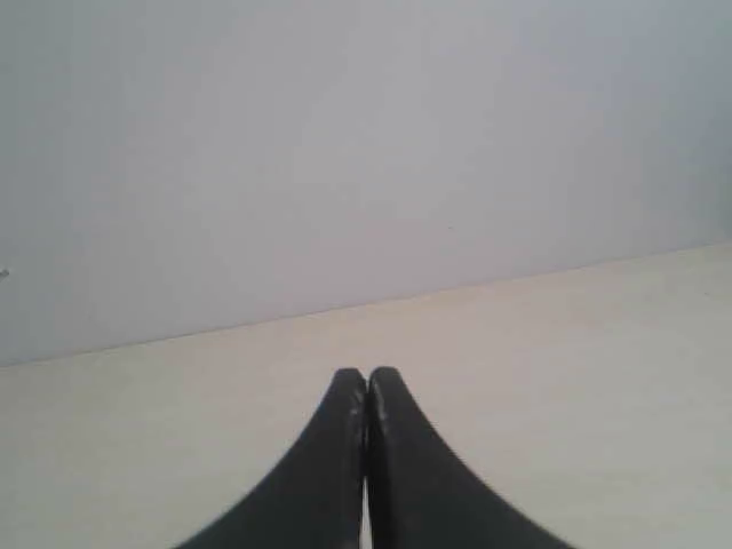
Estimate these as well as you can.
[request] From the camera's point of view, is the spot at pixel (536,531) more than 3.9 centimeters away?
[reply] yes
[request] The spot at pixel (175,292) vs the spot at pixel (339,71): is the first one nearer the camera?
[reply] no
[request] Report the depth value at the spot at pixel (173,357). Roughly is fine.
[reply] about 65 centimeters
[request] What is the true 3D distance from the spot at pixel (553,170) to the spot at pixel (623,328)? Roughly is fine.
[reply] about 18 centimeters
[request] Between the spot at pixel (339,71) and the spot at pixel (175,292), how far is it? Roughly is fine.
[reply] about 32 centimeters
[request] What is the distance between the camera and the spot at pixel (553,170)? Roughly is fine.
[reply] about 62 centimeters
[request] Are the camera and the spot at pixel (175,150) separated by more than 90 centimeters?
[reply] no
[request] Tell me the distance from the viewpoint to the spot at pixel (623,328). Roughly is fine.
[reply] about 55 centimeters
